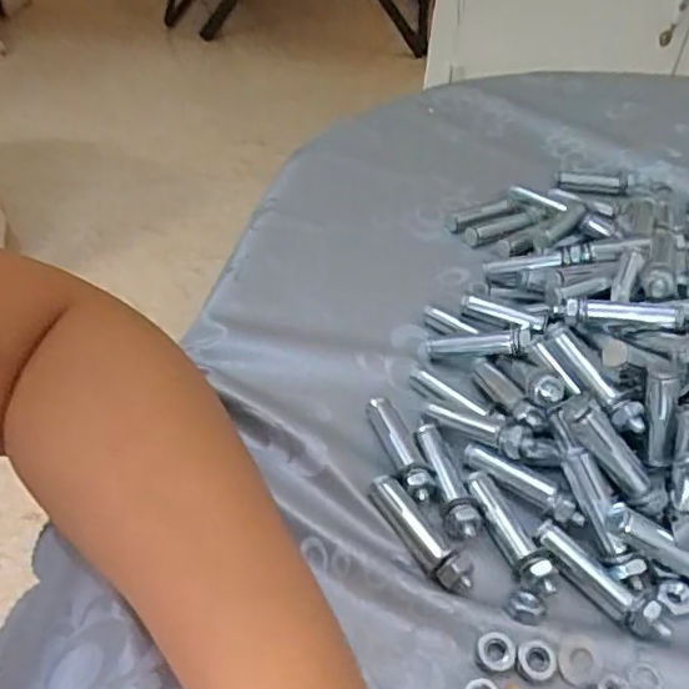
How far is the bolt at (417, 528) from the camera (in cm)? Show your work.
Edge pixels: (371, 482), (468, 590)
True span ≈ 5.6 cm
Span in pixels = √((468 − 371)² + (590 − 482)²) = 145 px
Focal length ≈ 700 px
Depth = focal length × true span ÷ span in pixels = 700 × 5.6 ÷ 145 = 27.0 cm
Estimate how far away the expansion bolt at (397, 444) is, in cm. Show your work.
Edge pixels: (374, 398), (429, 501)
True span ≈ 5.0 cm
Span in pixels = √((429 − 374)² + (501 − 398)²) = 117 px
Depth = focal length × true span ÷ span in pixels = 700 × 5.0 ÷ 117 = 29.9 cm
